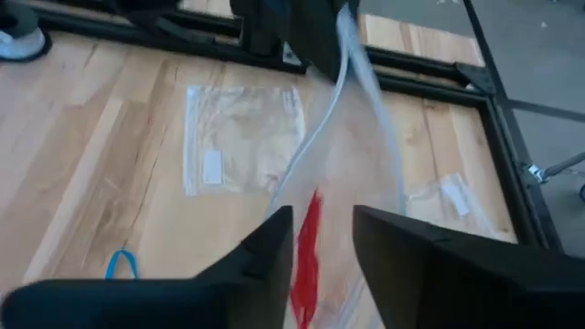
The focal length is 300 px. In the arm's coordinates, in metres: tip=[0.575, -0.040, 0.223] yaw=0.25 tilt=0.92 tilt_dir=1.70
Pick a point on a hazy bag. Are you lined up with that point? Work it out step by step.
Hazy bag: pixel (244, 122)
Going straight down, the gripper lands at: (268, 298)
Error right in the picture: about -0.042 m
Error up in the picture: about 0.211 m
Picture right, in the arm's axes = (cos(yaw), sin(yaw)) = (cos(0.25), sin(0.25)) = (0.969, 0.247)
Picture up, in the arm's axes = (-sin(yaw), cos(yaw)) = (-0.247, 0.969)
Move = error right * picture right + error up * picture up = -0.042 * (0.969, 0.247) + 0.211 * (-0.247, 0.969) = (-0.093, 0.194) m
Goal = tip + move = (0.575, -0.040) + (-0.093, 0.194) = (0.482, 0.154) m
Distance to move = sqrt((-0.093)^2 + 0.194^2) = 0.215 m
Lined up (within 0.02 m)? 0.215 >= 0.02, so no
